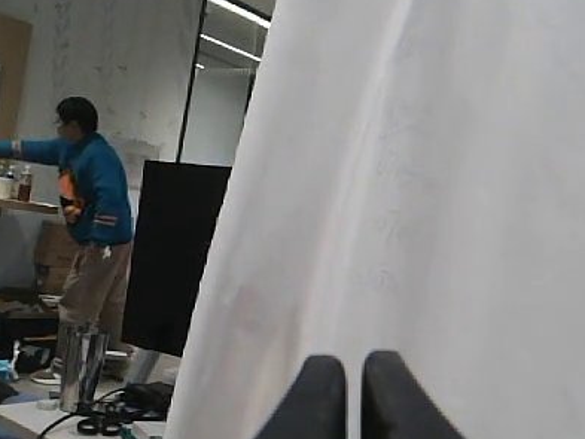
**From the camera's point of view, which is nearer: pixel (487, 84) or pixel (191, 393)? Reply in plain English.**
Should be pixel (487, 84).

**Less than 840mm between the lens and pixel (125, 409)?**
nope

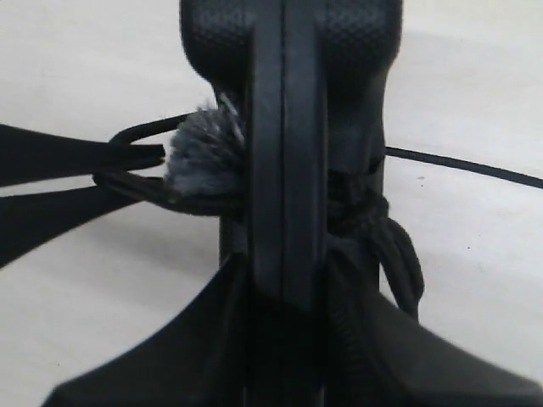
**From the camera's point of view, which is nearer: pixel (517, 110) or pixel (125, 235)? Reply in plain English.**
Should be pixel (517, 110).

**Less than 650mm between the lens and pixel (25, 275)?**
yep

